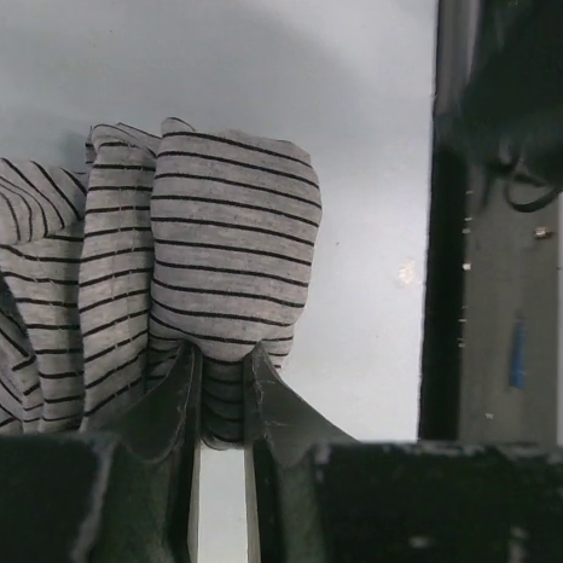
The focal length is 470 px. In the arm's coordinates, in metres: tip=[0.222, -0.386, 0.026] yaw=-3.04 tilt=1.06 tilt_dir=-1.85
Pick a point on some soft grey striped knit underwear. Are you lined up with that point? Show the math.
Soft grey striped knit underwear: at (80, 274)
Going straight down, the gripper lands at: (221, 344)
Error right in the picture ~ -0.049 m
Error up in the picture ~ 0.018 m
Picture right, in the arm's axes = (cos(yaw), sin(yaw)) = (cos(-3.04), sin(-3.04)) = (-0.995, -0.101)
Picture up, in the arm's axes = (-sin(yaw), cos(yaw)) = (0.101, -0.995)
Move = error right * picture right + error up * picture up = -0.049 * (-0.995, -0.101) + 0.018 * (0.101, -0.995) = (0.051, -0.013) m
Target = tip + move = (0.222, -0.386) + (0.051, -0.013) = (0.273, -0.399) m
Length of the move = sqrt(0.051**2 + (-0.013)**2) = 0.053 m
Lined up (within 0.02 m)? 0.053 >= 0.02, so no
